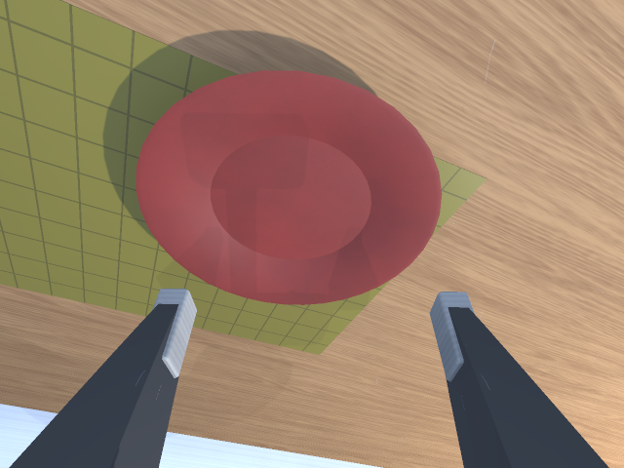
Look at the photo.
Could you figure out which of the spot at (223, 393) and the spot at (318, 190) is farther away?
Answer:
The spot at (223, 393).
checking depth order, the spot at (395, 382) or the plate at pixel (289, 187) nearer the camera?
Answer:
The plate at pixel (289, 187).
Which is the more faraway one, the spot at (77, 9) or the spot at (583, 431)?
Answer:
The spot at (583, 431).
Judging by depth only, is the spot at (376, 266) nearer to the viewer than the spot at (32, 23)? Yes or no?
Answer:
No.
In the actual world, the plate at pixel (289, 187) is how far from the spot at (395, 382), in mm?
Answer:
302 mm.
